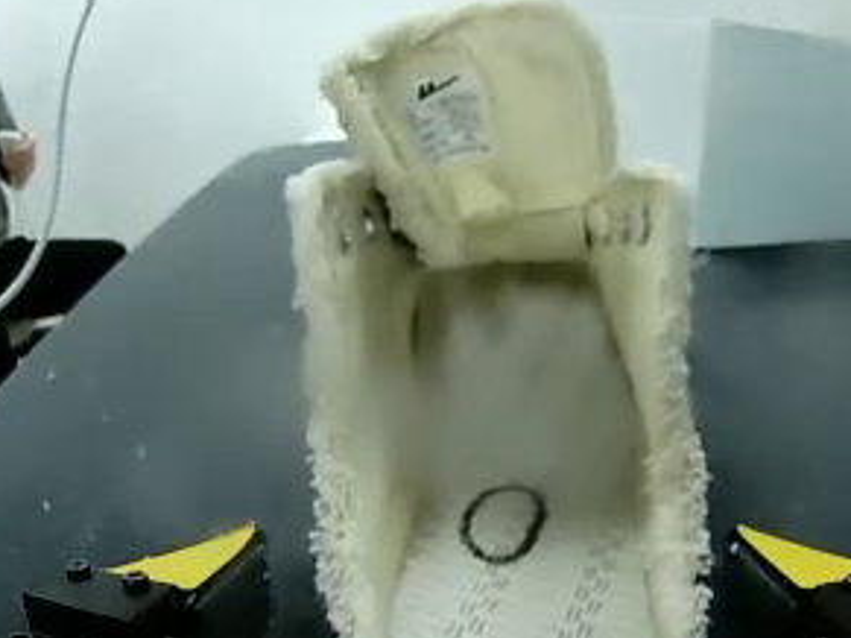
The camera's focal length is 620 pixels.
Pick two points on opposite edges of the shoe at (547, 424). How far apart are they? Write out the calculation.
Real span ≈ 7.4 cm
Edges: (309, 441), (691, 414)
Span in the image = √((691 − 309)² + (441 − 414)²) = 383 px
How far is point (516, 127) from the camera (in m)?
0.19
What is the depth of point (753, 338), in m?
0.27
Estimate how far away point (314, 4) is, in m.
1.13
